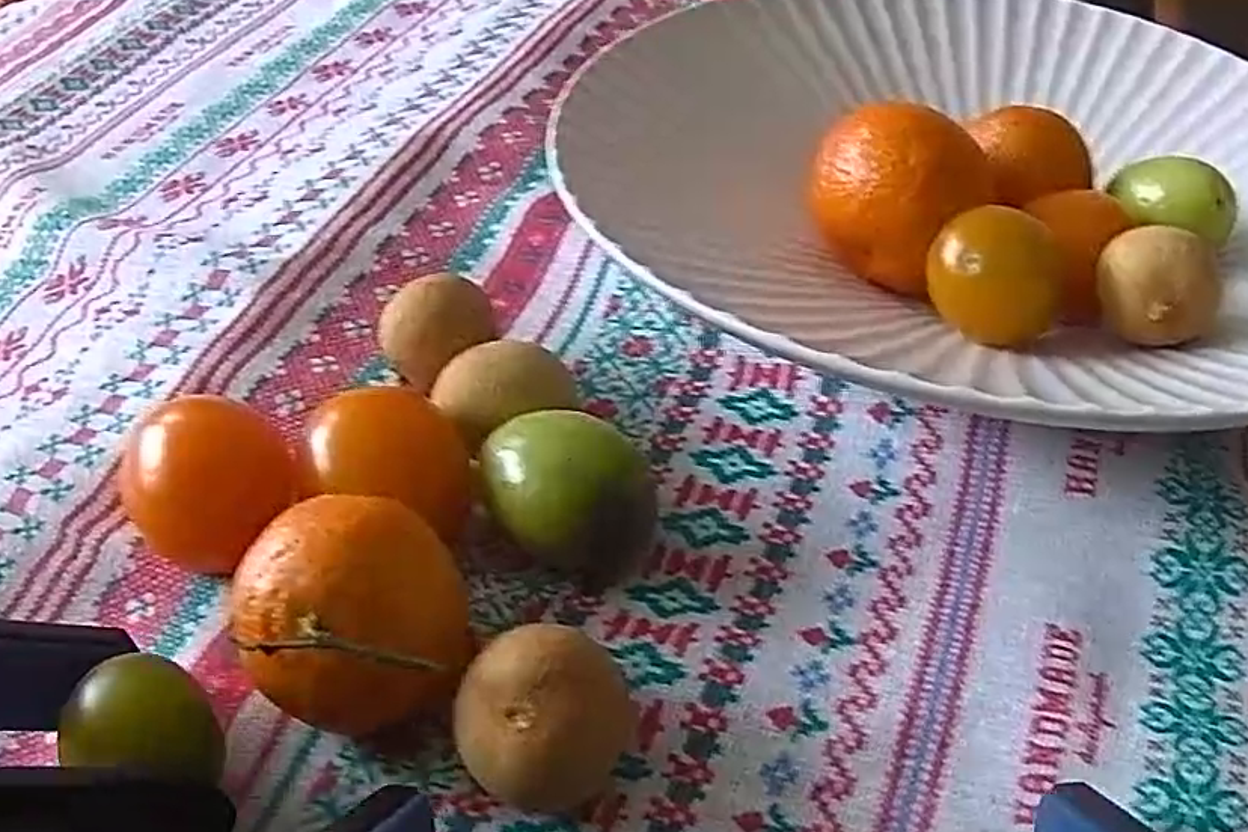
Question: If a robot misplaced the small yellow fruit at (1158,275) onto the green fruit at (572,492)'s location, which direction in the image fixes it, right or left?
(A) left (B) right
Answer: (B)

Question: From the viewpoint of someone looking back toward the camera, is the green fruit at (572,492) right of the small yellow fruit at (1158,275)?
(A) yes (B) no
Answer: (A)

